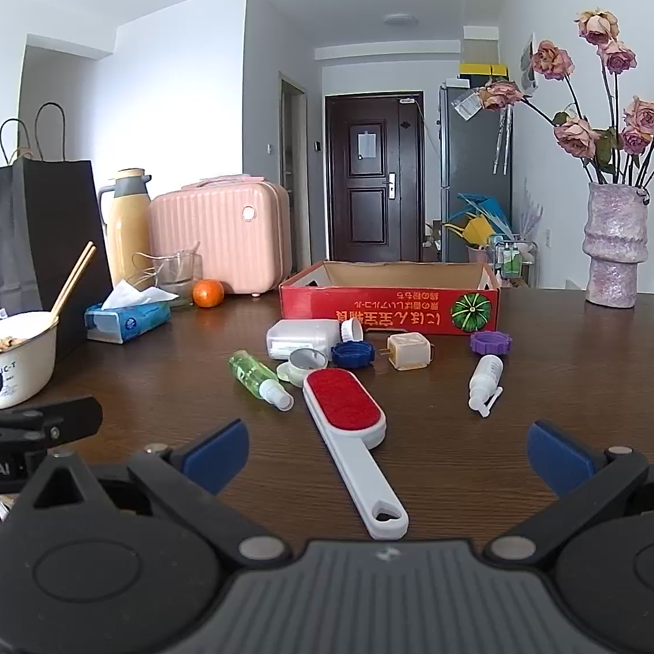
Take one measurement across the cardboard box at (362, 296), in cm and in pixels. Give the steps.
Real size ≈ 32.4 cm
Opposite edges: (280, 296), (498, 298)
Size in pixels = √((498 − 280)² + (298 − 296)²) = 218 px
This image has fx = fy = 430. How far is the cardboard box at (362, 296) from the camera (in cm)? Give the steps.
Distance from the camera = focal length × real size ÷ size in pixels = 430 × 32.4 ÷ 218 = 63.9 cm
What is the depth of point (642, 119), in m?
0.56
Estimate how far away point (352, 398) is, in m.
0.39
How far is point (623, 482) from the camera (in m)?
0.07
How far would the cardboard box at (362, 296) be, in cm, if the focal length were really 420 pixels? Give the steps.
Distance from the camera = focal length × real size ÷ size in pixels = 420 × 32.4 ÷ 218 = 62.4 cm
